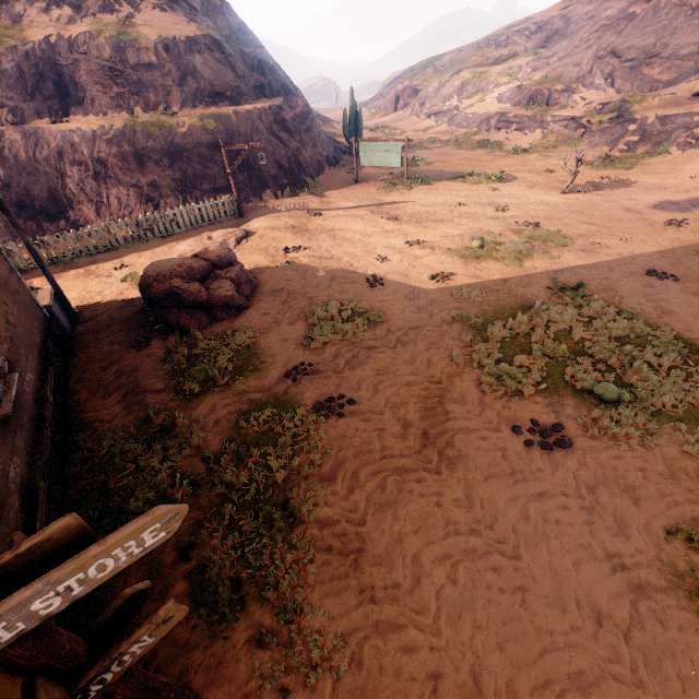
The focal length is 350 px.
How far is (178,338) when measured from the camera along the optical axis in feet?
25.9

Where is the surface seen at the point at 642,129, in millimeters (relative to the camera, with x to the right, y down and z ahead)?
(17096, -12830, 20375)

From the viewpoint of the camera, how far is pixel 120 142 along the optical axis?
14797mm

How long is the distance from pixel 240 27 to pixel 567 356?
43585mm

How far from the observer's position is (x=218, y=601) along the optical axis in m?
4.12

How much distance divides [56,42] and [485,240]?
2240cm

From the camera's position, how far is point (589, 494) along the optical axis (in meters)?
5.02

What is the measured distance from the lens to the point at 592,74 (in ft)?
87.1

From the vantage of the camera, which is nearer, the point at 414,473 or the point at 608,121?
the point at 414,473

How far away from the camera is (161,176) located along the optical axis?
15242mm

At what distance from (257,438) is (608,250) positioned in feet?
38.8

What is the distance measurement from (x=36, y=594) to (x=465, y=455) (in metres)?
5.18

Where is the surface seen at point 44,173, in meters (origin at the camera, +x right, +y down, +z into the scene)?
(-12.28, -7.09, 14.05)

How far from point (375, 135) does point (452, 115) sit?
7.84m

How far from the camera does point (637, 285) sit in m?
9.29

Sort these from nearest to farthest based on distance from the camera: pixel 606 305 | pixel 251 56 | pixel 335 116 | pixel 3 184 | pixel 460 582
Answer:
pixel 460 582
pixel 606 305
pixel 3 184
pixel 251 56
pixel 335 116

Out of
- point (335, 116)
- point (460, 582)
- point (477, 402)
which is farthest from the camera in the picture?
point (335, 116)

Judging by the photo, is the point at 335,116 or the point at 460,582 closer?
the point at 460,582

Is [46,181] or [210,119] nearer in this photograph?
[46,181]

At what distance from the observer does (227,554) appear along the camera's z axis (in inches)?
178

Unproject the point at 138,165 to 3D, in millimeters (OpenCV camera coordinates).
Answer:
(-9037, -7870, 14945)

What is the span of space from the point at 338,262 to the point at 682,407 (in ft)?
29.7

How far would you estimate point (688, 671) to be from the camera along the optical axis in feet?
11.6
